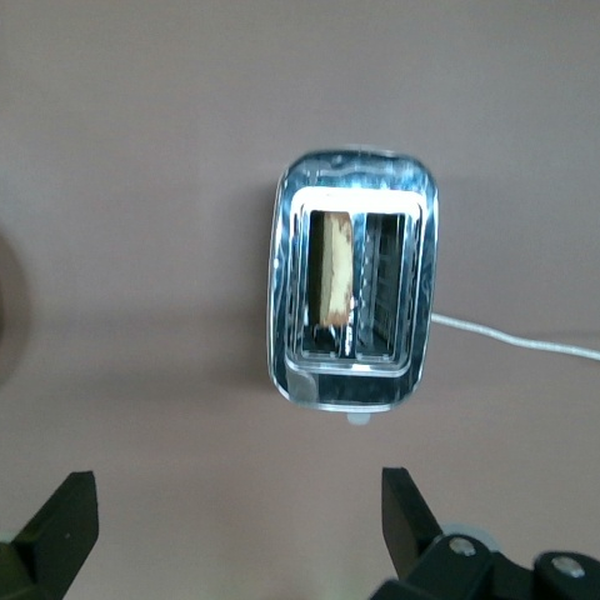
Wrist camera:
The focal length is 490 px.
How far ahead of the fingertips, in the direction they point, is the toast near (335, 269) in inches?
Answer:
Looking down the gripper's axis, the fingertips are behind the toast near (335, 269) by 11.2 in.
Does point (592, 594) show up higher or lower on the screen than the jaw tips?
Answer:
In the image, point (592, 594) appears lower than the jaw tips.
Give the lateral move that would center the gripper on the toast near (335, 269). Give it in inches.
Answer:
Centering the tool tip on the toast near (335, 269) calls for a sideways translation of 2.8 in right.
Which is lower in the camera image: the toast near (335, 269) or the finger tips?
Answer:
In the camera image, the finger tips appear lower than the toast near (335, 269).
